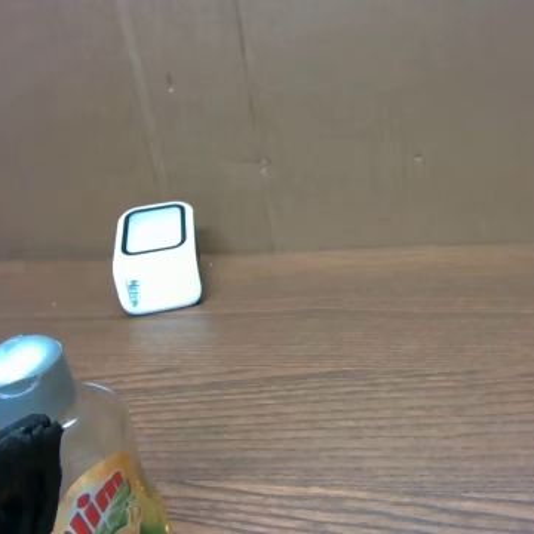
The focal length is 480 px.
Exercise: find the lateral displacement from the fingertips to the bottle.
Answer: Left: 10.5 centimetres.
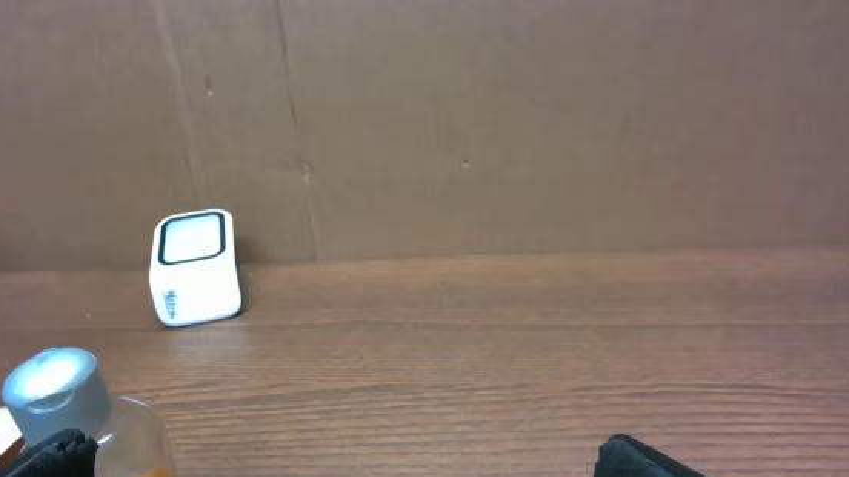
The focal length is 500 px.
Exercise: find the lateral displacement from the fingertips to the bottle.
Answer: Left: 10.5 centimetres.
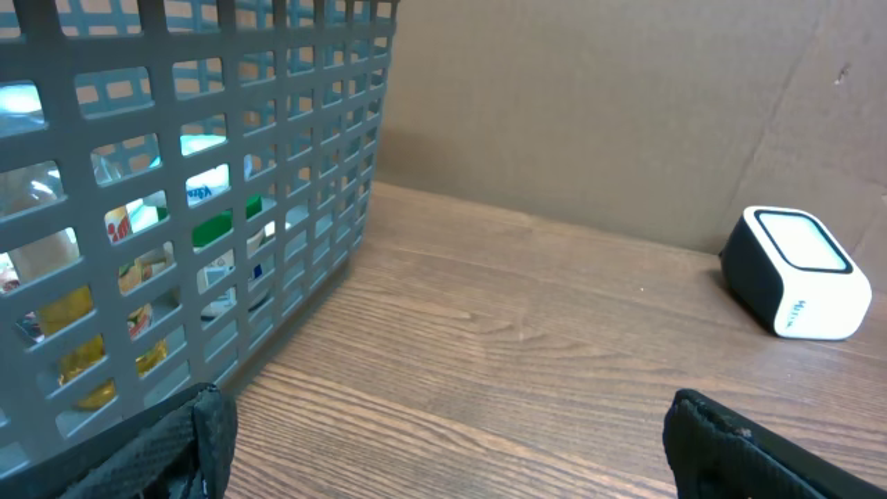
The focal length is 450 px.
Exercise: find the lateral displacement from the fingertips to the basket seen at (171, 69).
Answer: Left: 9.6 centimetres.
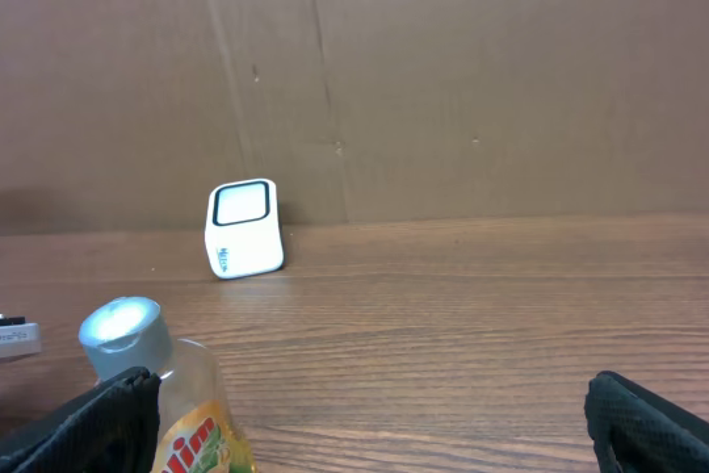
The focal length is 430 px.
Exercise: find the lateral displacement from the fingertips to the bottle cap.
Answer: Left: 11.2 centimetres.
